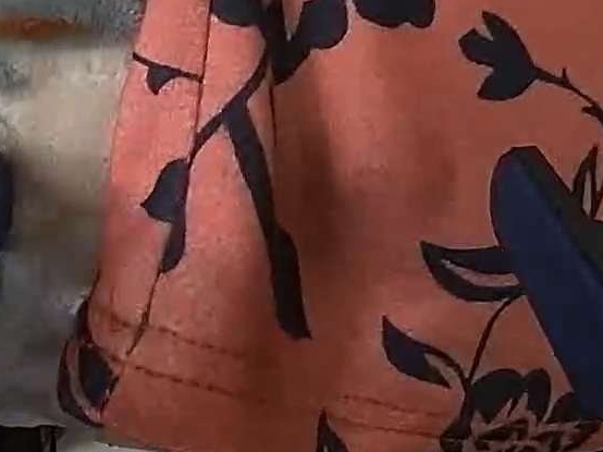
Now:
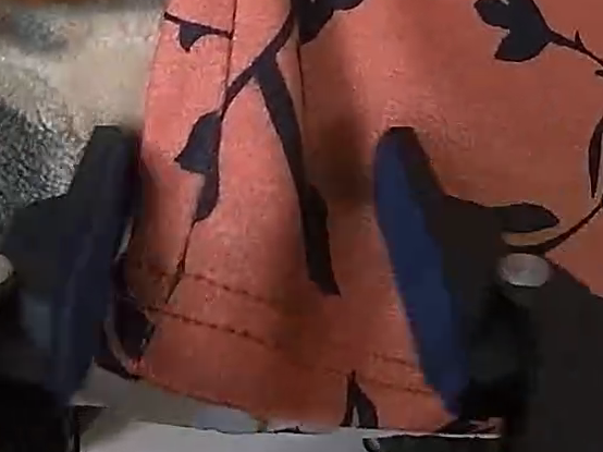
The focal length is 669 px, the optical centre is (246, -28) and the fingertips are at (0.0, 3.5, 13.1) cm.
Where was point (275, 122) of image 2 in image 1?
[245, 170]
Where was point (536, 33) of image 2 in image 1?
[521, 70]
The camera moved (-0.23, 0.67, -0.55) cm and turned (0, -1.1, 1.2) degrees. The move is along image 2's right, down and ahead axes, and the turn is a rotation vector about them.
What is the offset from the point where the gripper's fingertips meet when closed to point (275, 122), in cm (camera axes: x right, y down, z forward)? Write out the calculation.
In image 1: (245, 170)
Lens distortion: small
Without the rotation = (245, 170) rotated by (0, 1.1, -1.2) degrees = (262, 170)
Parallax in y = 170 − 122 = 48 px
Pixels from centre = 170 − (-28) = 198 px
Depth = (focal length × move down − pixels from centre × move ahead) ÷ parallax = (669 × 0.67 − 198 × (-0.55)) ÷ 48 = (448.23 − (-108.9)) ÷ 48 = 557.13 ÷ 48 = 11.6 cm
Right of the camera = (x − centre x) × depth ÷ focal length = (275 − 246) × 11.6 ÷ 669 = 0.5 cm
Down from the camera = (y − centre y) × depth ÷ focal length = (122 − (-28)) × 11.6 ÷ 669 = 2.6 cm
From the fingertips = (right, down, depth) − fingertips = (0.5, 2.6, 11.6) − (0.0, 3.5, 13.1) = (0.5, -0.9, -1.5) cm
Would the fingertips close on that exact spot? maybe
